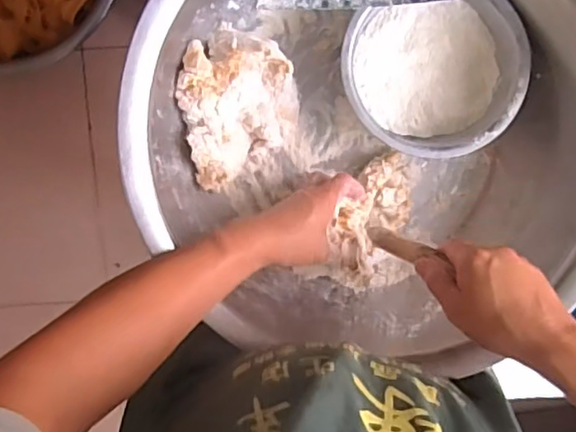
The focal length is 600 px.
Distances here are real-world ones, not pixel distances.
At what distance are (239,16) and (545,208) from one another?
0.376 metres

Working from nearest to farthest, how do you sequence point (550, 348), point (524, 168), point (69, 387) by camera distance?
1. point (69, 387)
2. point (550, 348)
3. point (524, 168)

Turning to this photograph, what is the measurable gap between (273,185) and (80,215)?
92.3 cm

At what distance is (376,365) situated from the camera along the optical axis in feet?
1.456

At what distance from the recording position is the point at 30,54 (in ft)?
4.013

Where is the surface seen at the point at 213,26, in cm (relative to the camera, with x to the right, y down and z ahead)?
(-7.7, -19.4, 59.6)

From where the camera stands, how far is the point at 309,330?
589 mm

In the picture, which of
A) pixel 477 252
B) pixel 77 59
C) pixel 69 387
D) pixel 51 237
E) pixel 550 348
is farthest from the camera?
pixel 51 237

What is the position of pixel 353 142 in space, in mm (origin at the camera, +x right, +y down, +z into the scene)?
(74, -84, 674)

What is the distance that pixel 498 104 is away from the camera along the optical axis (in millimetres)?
620

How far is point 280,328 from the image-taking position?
0.573 m

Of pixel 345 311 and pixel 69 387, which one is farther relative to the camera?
pixel 345 311

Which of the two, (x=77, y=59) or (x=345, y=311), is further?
(x=77, y=59)

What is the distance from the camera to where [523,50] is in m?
0.599

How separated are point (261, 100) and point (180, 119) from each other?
8.7 centimetres

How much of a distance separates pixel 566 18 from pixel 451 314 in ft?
0.987

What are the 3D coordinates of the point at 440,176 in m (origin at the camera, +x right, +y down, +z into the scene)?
(0.175, -0.046, 0.691)

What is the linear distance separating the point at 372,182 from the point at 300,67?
0.508 feet

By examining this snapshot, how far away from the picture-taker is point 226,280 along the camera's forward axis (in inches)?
19.83

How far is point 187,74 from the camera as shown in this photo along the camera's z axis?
1.889 ft

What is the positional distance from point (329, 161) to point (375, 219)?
8.5 cm

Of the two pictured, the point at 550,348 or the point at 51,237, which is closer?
the point at 550,348

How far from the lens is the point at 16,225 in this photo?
1.486m
